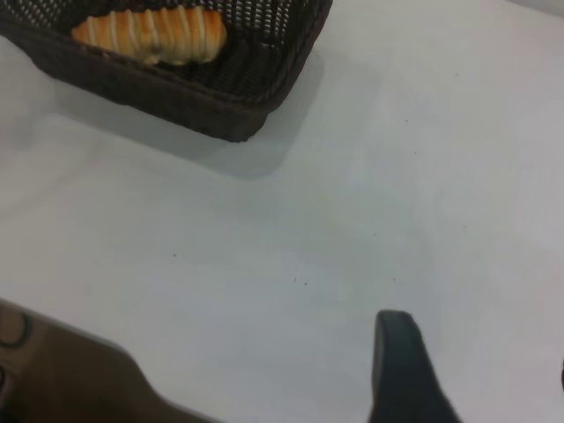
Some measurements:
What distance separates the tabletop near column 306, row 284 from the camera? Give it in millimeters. It's 467 millimeters away.
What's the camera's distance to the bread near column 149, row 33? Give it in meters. About 0.524 meters from the camera.
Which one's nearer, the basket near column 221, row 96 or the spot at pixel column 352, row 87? the basket near column 221, row 96
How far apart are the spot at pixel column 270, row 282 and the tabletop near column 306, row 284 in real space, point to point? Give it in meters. About 0.032 meters.
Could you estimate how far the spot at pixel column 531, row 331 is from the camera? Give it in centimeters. I'd estimate 46.1 centimeters.
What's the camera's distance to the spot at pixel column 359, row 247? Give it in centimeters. About 49.0 centimeters from the camera.
